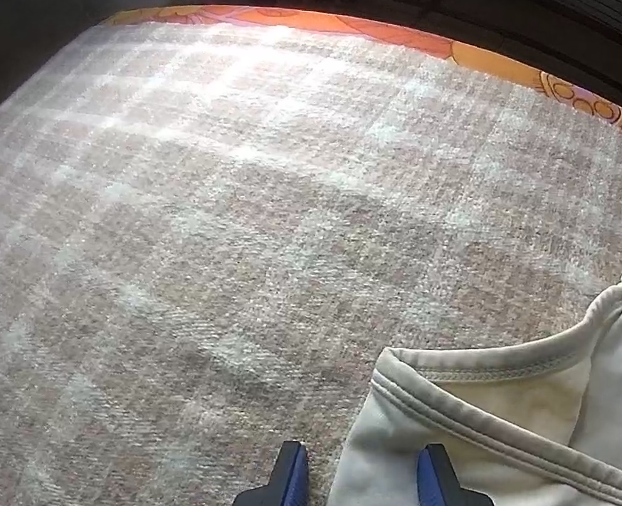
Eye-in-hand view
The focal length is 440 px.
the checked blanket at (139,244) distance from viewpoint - 16.7 centimeters.
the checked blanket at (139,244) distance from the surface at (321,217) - 7.4 centimeters.
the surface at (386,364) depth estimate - 12.0 centimeters.
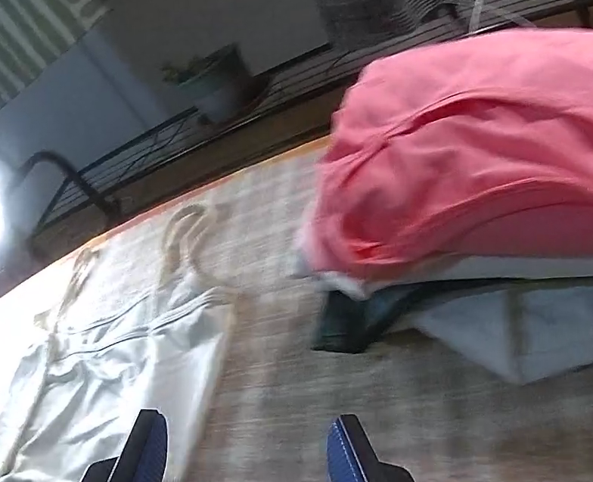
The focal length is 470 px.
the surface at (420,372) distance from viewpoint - 22.8 centimeters.
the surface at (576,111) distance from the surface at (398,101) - 9.9 centimeters.
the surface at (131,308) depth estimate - 40.2 centimeters.
